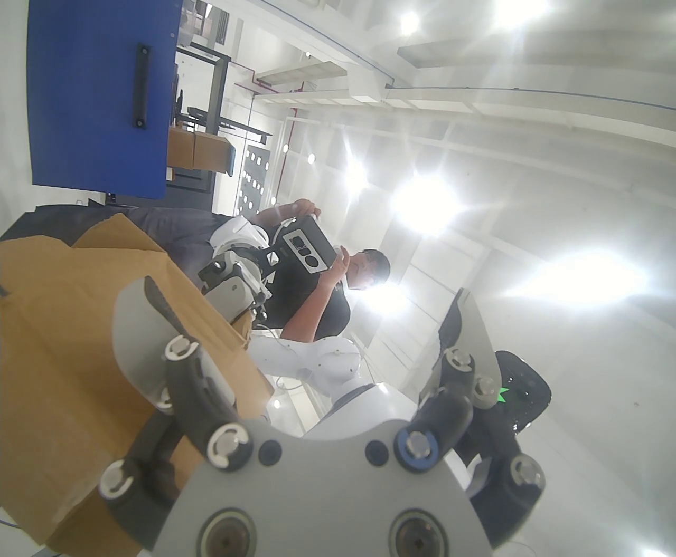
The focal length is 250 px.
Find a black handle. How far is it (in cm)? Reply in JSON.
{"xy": [141, 70], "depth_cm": 41.0}
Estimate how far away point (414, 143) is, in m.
5.676
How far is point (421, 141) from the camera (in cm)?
556.0
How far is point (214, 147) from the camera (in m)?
0.639
